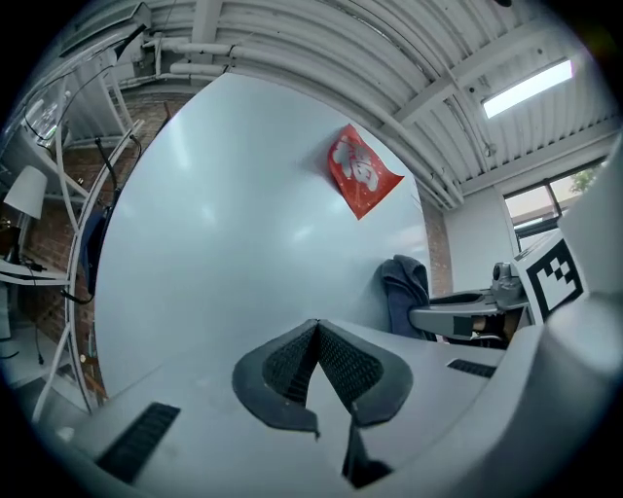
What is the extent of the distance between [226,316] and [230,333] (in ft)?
0.046

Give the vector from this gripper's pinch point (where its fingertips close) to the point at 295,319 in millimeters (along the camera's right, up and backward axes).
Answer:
(-26, -11, -16)

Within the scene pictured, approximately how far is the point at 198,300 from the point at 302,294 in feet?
0.290

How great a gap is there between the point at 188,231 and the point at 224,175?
6.2cm

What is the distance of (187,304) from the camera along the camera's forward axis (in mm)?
89

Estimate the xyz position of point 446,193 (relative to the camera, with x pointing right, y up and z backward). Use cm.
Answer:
(193.8, 82.1, -168.0)

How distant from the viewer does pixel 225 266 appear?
0.108 meters

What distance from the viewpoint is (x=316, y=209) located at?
0.159 metres

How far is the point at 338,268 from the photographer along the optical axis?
0.519ft

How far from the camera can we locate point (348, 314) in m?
0.153

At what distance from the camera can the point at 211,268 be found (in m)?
0.103

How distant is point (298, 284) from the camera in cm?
13.4

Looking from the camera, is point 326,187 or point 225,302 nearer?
point 225,302

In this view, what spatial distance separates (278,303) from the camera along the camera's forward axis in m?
0.123

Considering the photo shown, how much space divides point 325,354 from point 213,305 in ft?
0.301

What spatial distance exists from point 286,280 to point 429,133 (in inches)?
88.39

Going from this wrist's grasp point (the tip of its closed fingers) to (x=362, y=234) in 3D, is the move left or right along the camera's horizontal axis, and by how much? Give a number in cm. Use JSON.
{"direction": "right", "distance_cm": 5.3}

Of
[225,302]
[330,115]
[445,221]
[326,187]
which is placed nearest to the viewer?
[225,302]

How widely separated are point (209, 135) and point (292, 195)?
11.7cm

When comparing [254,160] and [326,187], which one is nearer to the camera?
[254,160]

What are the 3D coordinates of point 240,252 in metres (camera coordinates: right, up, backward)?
(-0.062, -0.003, -0.116)

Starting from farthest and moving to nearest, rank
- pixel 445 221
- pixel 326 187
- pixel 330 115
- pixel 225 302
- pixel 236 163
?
1. pixel 445 221
2. pixel 330 115
3. pixel 326 187
4. pixel 236 163
5. pixel 225 302

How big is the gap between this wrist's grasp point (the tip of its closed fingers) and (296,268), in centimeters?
5.0

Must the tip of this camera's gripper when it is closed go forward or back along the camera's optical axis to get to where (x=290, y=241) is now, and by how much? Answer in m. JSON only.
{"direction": "forward", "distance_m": 0.029}

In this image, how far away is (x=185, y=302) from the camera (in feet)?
0.290

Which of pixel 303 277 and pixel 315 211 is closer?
pixel 303 277

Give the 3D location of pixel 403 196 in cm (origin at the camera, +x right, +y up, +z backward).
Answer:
(18.6, 10.9, -27.5)
